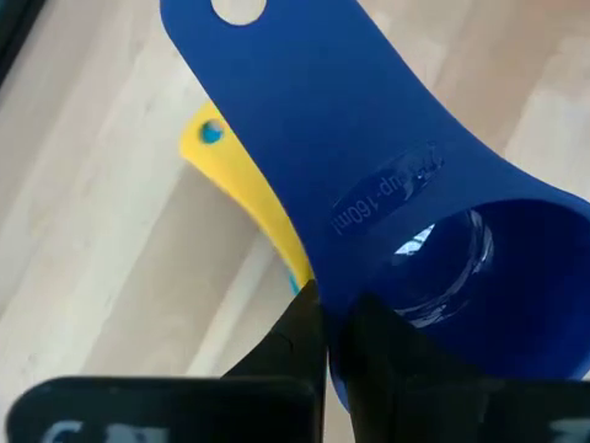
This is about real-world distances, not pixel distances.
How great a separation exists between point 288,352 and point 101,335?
162 millimetres

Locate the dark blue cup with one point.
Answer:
[435,234]

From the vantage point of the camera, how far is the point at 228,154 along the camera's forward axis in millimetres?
150

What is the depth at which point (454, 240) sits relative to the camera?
0.133 metres

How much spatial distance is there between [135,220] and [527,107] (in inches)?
8.17

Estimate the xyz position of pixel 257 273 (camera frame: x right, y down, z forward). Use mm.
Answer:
(-19, 26, 198)

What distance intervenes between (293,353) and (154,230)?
0.149 m

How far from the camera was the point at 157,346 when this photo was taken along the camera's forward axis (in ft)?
0.639

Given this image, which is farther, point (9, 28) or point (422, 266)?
point (9, 28)

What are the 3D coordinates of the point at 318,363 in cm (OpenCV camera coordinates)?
(0.4, 2.3, 6.3)

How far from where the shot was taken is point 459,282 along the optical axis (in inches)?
5.28

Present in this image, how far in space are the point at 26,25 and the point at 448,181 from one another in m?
0.212

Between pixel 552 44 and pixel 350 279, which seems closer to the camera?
pixel 350 279

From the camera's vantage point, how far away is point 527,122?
8.08 inches

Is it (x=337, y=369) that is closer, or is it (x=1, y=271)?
(x=337, y=369)

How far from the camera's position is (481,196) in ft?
0.305

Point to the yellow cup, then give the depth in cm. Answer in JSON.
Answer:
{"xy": [246, 196], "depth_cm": 14.5}

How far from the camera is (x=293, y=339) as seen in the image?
7.1 centimetres

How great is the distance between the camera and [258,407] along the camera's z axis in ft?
0.116
